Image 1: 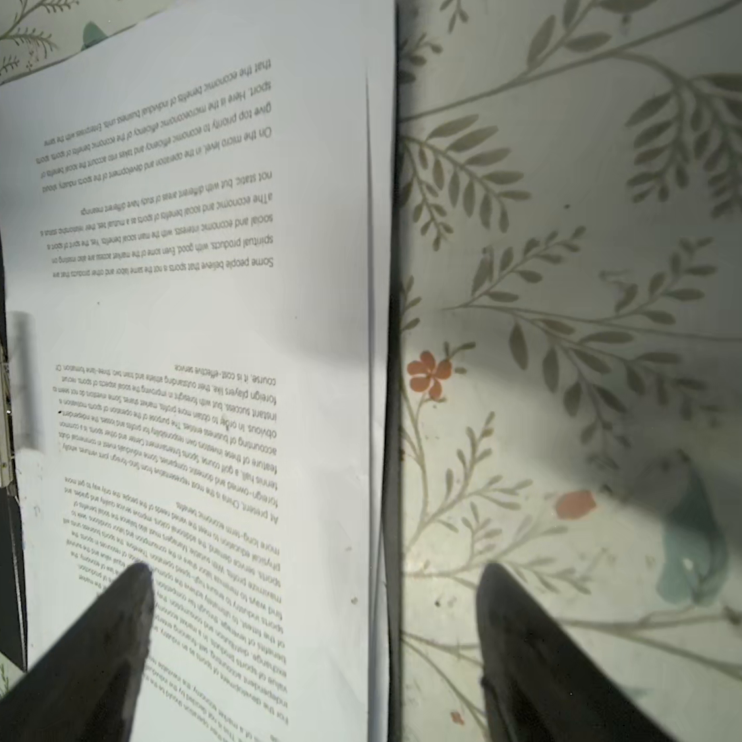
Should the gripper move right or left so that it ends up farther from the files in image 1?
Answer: right
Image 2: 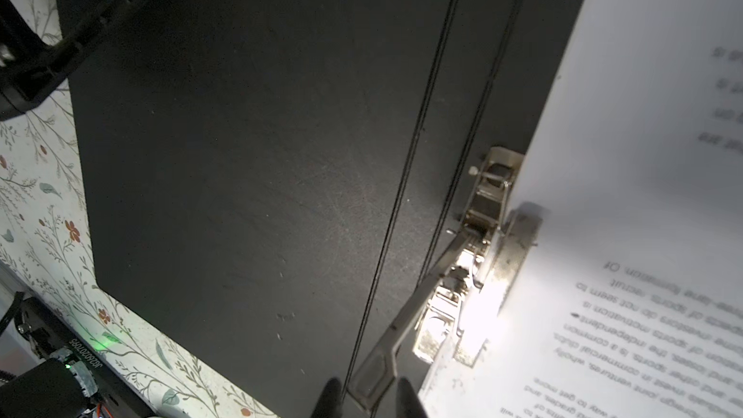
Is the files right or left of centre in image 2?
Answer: right
